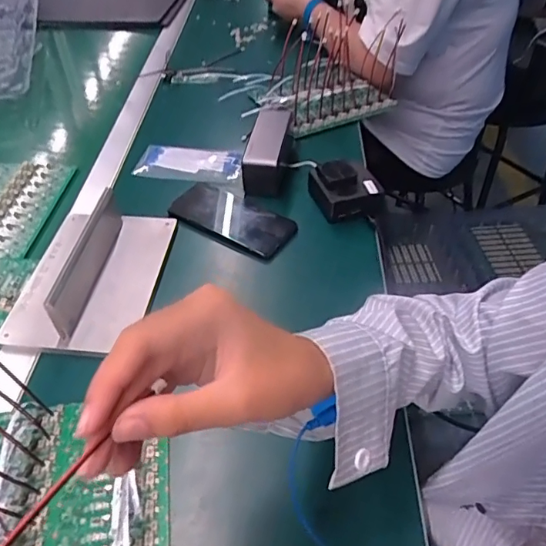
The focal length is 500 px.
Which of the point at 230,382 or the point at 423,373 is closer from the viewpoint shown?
the point at 230,382

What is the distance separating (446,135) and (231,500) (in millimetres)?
848

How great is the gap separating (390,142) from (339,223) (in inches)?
18.36

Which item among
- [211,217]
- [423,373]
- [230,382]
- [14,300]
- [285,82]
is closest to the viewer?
[230,382]

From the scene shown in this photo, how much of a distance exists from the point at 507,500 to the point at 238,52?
0.818 meters

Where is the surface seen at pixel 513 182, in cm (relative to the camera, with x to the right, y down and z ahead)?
(73.1, -27.5, 153.9)

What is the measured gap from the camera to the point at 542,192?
163.1 cm

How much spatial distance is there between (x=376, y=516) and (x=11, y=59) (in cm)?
86.0

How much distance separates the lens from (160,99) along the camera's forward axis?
0.841 m

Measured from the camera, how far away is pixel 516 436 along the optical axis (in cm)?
33.5

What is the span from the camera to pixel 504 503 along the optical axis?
0.407 meters

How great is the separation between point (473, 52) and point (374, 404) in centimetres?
87.0

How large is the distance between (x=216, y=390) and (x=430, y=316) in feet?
0.665

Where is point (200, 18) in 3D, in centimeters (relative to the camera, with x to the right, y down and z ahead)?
(-14.9, -52.3, 101.4)

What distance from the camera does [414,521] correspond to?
36.3 cm

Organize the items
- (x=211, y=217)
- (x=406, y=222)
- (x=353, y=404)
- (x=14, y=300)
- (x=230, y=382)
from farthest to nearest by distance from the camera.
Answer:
1. (x=406, y=222)
2. (x=211, y=217)
3. (x=14, y=300)
4. (x=353, y=404)
5. (x=230, y=382)

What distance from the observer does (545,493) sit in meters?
0.375

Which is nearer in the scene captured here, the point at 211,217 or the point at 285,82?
the point at 211,217

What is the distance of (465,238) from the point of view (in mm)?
1058

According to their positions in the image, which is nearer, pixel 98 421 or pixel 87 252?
pixel 98 421

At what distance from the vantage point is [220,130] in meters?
0.846

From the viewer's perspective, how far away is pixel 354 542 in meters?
0.359

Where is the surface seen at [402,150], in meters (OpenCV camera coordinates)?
(0.259, -0.246, 1.005)
